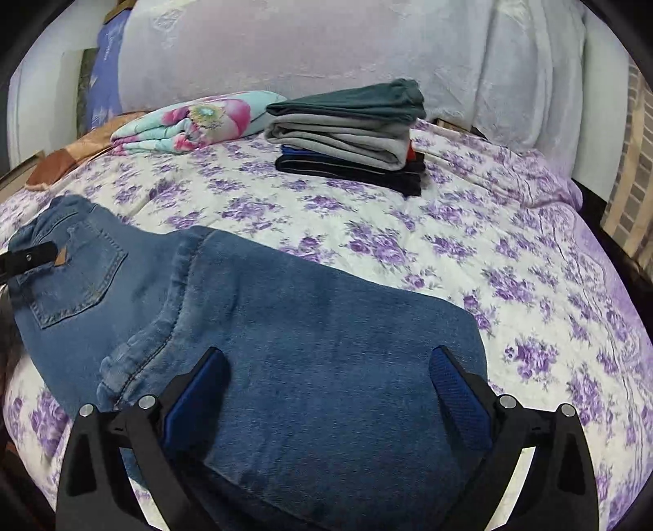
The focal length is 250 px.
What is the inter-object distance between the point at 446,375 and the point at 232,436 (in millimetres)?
91

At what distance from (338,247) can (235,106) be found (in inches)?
20.29

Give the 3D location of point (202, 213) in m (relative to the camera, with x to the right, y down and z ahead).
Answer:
(-0.147, -0.077, 0.262)

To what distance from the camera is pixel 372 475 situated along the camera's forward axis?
2.88 inches

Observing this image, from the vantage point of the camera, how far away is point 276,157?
17.40 inches

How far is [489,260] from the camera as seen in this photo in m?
0.252

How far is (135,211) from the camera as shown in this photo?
0.832 feet

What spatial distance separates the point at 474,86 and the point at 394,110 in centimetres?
45.2

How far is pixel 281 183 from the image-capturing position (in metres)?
0.337

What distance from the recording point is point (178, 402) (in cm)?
6.6

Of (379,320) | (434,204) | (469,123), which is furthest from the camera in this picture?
(469,123)

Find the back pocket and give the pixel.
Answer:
[78,270]

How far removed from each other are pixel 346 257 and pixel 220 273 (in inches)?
4.69

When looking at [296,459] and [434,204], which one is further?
[434,204]

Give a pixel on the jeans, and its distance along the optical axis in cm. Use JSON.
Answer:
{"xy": [286, 327], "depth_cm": 11.5}

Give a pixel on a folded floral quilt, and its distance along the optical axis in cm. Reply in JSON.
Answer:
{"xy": [196, 123], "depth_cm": 39.6}

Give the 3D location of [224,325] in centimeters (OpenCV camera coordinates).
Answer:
(-5.0, 2.2, 11.3)

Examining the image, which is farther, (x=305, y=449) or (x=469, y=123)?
(x=469, y=123)

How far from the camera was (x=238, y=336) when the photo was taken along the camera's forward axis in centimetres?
11.1

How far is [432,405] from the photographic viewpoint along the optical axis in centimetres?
9.5
